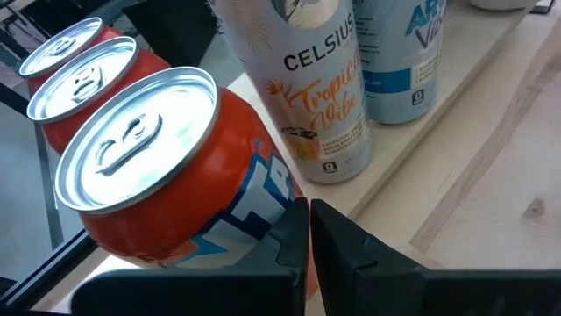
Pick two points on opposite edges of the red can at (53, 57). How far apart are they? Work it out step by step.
True size ≈ 4.8 cm
Edges: (24, 77), (104, 24)
Apparent size = √((104 - 24)² + (77 - 24)²) = 96 px
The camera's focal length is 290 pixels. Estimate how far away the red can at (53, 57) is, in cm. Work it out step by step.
Distance = focal length · true size / apparent size = 290 · 4.8 / 96 = 14.5 cm
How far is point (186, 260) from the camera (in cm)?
8.4
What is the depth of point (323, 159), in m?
0.163
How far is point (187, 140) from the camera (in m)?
0.078
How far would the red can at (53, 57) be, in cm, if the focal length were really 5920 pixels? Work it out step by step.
Distance = focal length · true size / apparent size = 5920 · 4.8 / 96 = 296.0 cm
